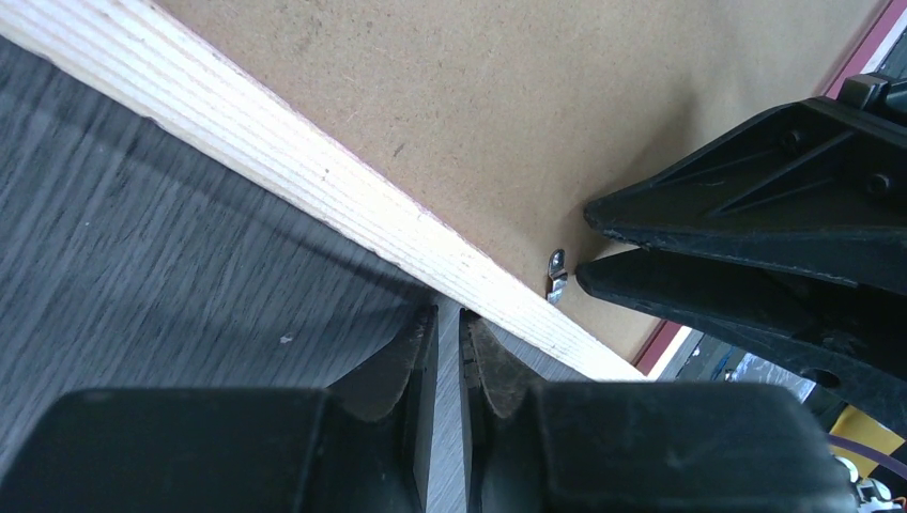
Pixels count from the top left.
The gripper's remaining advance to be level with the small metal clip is 1 in.
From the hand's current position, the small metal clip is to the right.
